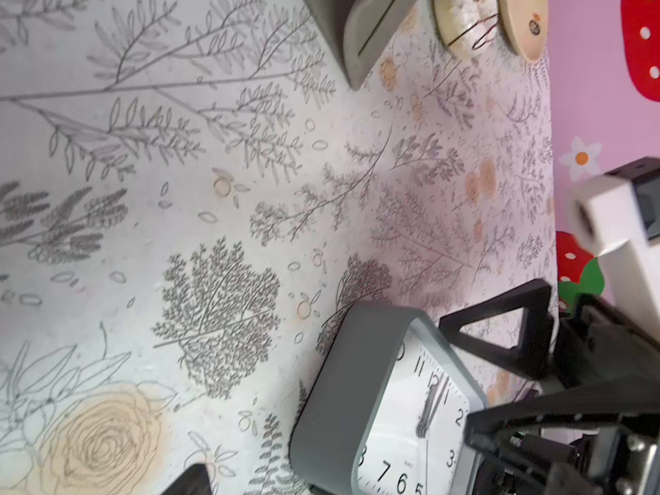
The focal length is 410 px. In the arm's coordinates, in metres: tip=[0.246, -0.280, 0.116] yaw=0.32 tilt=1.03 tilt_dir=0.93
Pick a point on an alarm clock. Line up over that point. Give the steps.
Alarm clock: pixel (383, 459)
Where the gripper would land: (163, 396)
Gap right in the image ≈ 0.104 m
Gap up in the image ≈ -0.052 m
Image right, in the arm's axes = (cos(yaw), sin(yaw)) = (cos(0.32), sin(0.32)) = (0.949, 0.315)
Image up, in the arm's axes = (-sin(yaw), cos(yaw)) = (-0.315, 0.949)
Move = gap right * image right + gap up * image up = 0.104 * (0.949, 0.315) + (-0.052) * (-0.315, 0.949) = (0.115, -0.017) m
Goal = tip + move = (0.246, -0.280) + (0.115, -0.017) = (0.361, -0.297) m
Length of the move = sqrt(0.115^2 + (-0.017)^2) = 0.116 m
Already lined up (within 0.02 m)? 0.116 >= 0.02, so no
